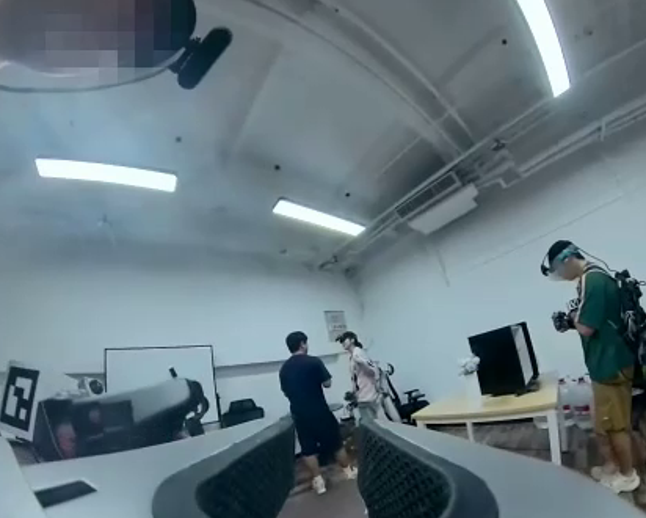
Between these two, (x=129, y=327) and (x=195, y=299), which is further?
(x=195, y=299)

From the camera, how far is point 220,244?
3461 mm

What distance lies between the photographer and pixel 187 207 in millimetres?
2919

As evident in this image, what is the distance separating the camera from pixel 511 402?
1073mm

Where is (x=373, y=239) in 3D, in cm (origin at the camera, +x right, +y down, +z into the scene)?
(81.4, -32.6, 379.8)

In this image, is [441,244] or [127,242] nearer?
[127,242]

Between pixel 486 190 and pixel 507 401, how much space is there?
9.398 ft

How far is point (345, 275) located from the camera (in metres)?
4.83

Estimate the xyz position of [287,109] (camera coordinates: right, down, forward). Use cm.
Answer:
(-34.2, -148.6, 222.1)

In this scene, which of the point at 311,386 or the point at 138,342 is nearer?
the point at 311,386

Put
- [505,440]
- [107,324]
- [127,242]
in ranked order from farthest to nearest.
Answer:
[127,242]
[107,324]
[505,440]

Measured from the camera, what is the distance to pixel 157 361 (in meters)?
2.19

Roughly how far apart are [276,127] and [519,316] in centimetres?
352.0

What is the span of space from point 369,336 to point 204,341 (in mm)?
2933

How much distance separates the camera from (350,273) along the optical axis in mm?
4947

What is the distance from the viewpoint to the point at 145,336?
7.840 feet

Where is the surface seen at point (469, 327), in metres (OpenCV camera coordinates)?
(2.041, 0.879, 2.861)

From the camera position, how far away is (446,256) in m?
3.36

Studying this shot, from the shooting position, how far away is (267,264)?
12.787 ft

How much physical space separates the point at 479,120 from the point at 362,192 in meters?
1.80

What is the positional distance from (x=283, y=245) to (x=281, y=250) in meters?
0.26

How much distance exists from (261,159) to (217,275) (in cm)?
172.6

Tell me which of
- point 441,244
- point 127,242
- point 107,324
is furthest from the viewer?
point 441,244
